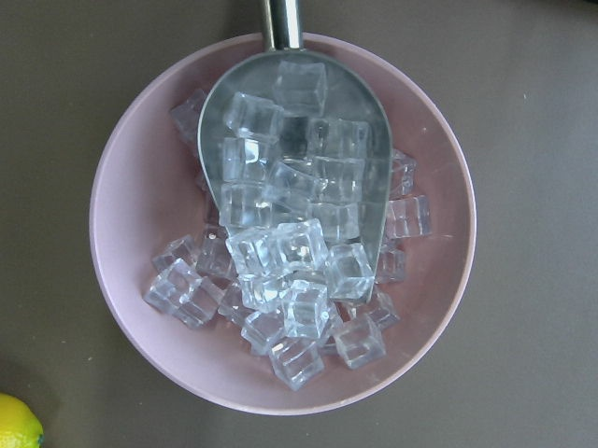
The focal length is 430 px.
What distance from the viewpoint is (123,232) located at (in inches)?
9.77

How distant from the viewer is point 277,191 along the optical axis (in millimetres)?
233

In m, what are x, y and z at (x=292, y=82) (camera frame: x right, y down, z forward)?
(-0.004, -0.072, 0.222)

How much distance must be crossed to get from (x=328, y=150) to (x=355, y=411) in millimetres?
219

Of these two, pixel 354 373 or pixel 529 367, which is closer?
pixel 354 373

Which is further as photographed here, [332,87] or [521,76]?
[521,76]

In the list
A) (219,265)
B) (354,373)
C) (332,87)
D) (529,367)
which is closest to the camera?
(332,87)

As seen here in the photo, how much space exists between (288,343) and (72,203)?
0.199 m

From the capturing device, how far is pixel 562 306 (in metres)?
0.330

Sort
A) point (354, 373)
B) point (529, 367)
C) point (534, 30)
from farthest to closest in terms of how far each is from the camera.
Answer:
1. point (529, 367)
2. point (534, 30)
3. point (354, 373)

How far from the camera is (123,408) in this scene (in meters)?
0.340

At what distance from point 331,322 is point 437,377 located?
0.137 m

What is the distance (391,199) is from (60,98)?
250 millimetres

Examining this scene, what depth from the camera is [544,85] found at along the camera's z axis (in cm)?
31.3

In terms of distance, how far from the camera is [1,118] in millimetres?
318

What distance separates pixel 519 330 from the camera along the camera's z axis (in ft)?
1.089

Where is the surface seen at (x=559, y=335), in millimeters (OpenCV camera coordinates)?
(200, 87, 332)

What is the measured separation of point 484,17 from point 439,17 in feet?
0.106

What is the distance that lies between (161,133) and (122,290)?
0.092m

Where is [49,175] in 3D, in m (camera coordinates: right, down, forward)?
(-0.188, -0.036, 0.323)

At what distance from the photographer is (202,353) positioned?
0.263 metres

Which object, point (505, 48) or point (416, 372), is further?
point (416, 372)

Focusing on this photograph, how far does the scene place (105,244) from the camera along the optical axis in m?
0.233
